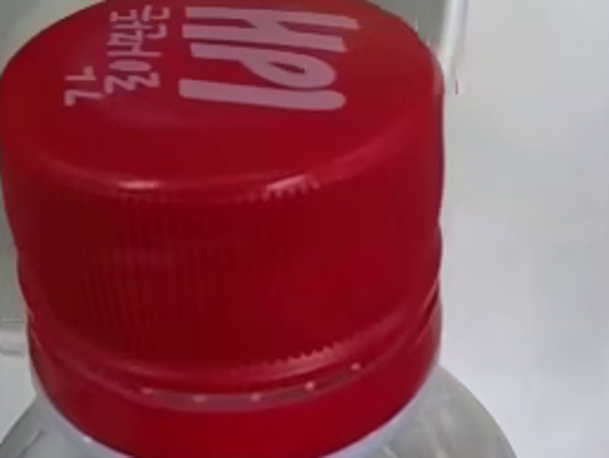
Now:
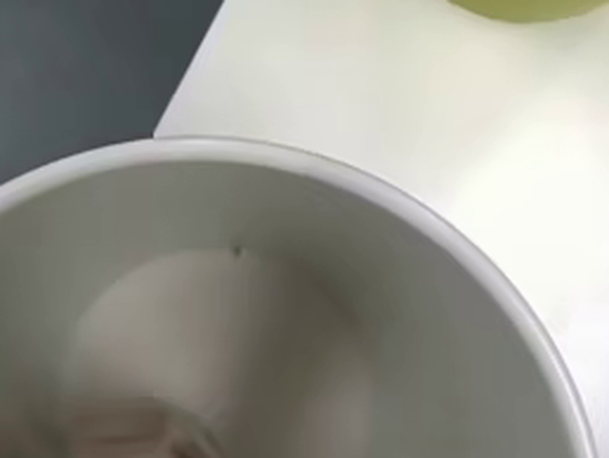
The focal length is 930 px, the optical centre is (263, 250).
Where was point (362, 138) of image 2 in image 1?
out of view
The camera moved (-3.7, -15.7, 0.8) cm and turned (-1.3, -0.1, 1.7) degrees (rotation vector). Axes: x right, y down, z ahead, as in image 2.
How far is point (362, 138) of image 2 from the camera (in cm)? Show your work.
Same point in image 1: out of view, so can't triangulate
Depth ≈ 46.6 cm
